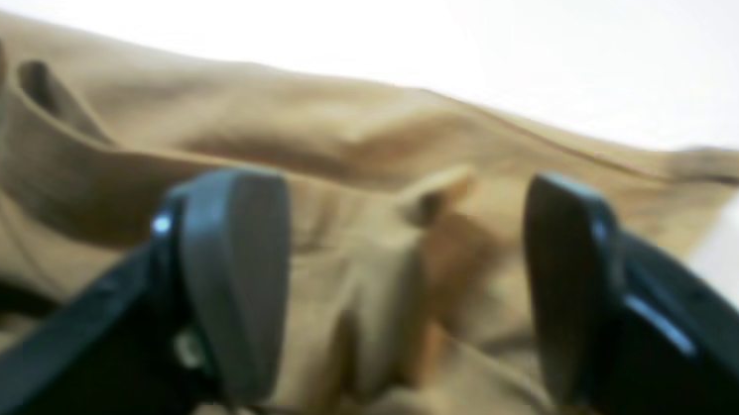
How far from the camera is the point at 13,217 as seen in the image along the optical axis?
132mm

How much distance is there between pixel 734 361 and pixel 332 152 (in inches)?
3.86

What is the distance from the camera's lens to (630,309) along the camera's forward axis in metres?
0.074

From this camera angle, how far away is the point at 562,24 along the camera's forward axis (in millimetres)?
178

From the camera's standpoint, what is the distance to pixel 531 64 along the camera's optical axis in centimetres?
17.3

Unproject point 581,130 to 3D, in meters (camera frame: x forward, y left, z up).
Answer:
(0.167, -0.066, 0.024)

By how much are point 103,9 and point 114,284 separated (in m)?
0.126

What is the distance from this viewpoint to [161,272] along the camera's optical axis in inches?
3.19

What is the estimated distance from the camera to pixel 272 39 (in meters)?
0.174

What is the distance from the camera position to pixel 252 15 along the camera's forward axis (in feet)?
0.579

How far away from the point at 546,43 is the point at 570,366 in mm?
123

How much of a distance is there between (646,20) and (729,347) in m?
0.151

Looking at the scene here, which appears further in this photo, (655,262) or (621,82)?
(621,82)

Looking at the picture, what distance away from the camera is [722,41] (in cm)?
17.8

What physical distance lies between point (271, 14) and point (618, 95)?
0.112 m

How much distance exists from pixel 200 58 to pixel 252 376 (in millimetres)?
112

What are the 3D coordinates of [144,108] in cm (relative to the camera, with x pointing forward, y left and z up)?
(14.2, 5.6, 2.4)

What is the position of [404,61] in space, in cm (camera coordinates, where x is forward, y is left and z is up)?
(17.2, -1.1, 4.5)

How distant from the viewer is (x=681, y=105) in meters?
0.170

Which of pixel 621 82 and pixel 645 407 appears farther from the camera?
pixel 621 82
